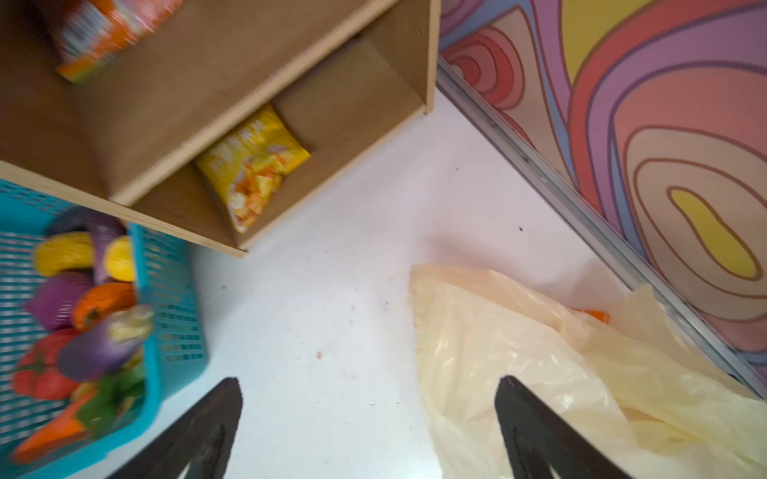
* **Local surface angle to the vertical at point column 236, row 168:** 79 degrees
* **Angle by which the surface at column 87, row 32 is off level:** 27 degrees
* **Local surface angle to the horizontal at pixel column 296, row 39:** 1 degree
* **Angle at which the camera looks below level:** 74 degrees
